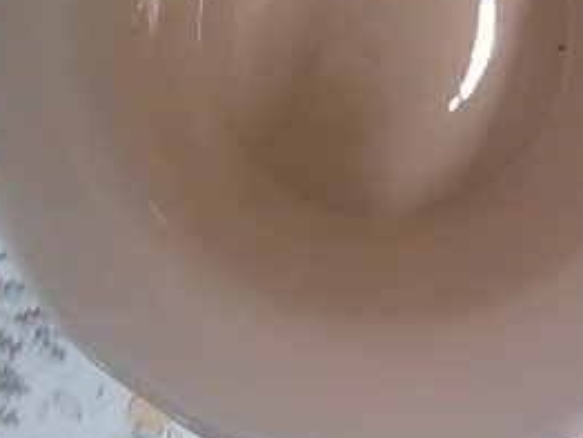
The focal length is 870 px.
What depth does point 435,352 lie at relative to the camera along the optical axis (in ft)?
0.343

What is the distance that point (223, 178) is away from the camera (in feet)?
0.422

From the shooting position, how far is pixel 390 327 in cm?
10.9

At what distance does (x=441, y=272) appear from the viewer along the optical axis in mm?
119

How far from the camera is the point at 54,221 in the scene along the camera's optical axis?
0.103 m

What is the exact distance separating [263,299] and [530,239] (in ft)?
0.122

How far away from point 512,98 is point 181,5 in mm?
50

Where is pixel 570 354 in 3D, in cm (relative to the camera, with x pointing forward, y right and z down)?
(9.8, 3.3, 1.6)

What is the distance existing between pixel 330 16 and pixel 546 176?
40 millimetres

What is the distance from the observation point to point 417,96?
0.436 feet

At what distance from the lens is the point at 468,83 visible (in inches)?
5.17

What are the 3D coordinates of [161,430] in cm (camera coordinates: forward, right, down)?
(26.4, -3.8, 6.3)

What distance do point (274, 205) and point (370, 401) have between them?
0.132ft

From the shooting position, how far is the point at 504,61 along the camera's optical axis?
130 millimetres

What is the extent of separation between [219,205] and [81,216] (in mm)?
23

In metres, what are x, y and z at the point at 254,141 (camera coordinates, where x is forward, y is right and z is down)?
(0.135, -0.005, -0.011)

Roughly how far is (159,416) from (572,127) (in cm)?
17.7

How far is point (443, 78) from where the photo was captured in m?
0.132

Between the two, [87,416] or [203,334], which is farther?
[87,416]
